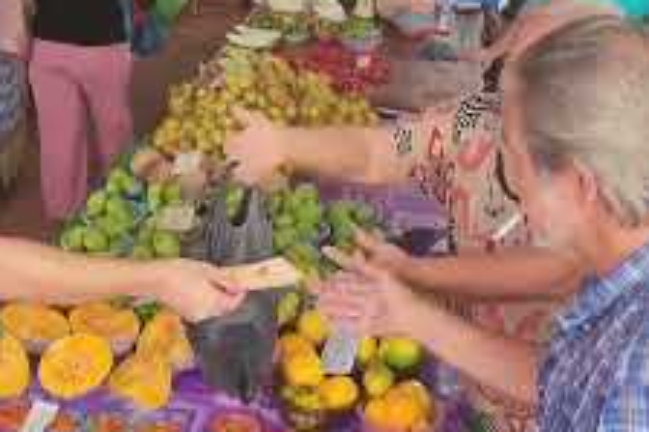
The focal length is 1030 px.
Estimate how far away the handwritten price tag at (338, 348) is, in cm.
238.4
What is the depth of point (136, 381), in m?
2.365
